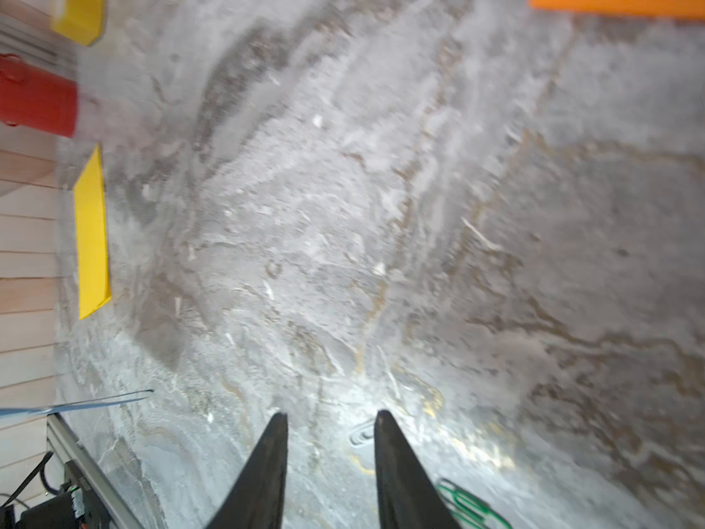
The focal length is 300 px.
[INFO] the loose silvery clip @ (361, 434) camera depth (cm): 14.9
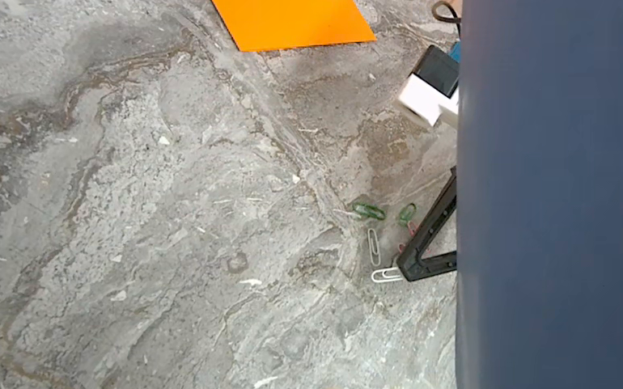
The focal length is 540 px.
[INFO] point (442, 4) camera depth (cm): 61.4
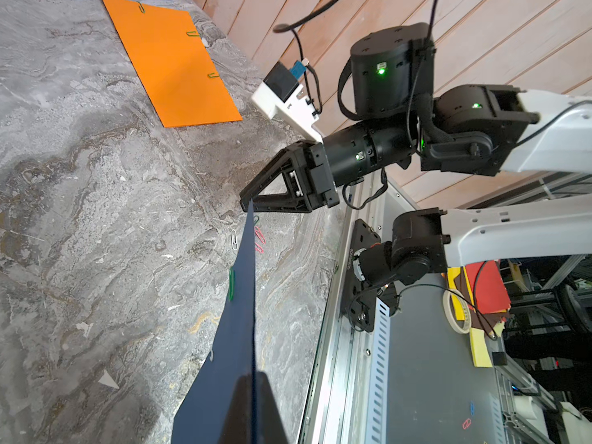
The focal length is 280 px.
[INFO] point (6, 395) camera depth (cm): 17.0
